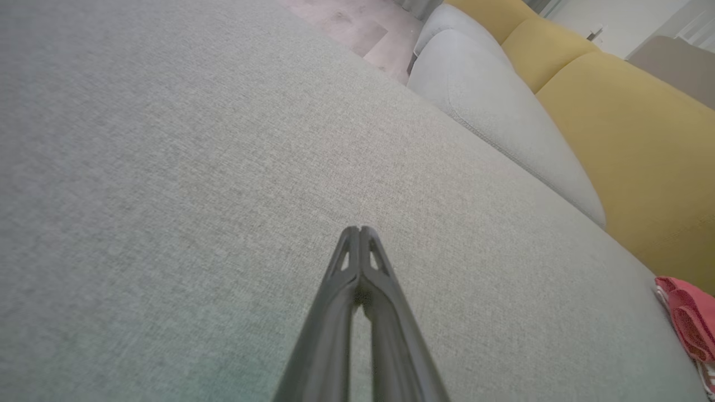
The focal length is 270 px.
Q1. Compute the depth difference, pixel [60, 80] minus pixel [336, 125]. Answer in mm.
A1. -87 millimetres.

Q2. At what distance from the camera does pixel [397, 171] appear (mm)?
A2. 231 millimetres.

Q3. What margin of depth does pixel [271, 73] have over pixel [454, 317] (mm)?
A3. 56 millimetres.

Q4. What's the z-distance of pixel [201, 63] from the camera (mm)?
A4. 200 millimetres.

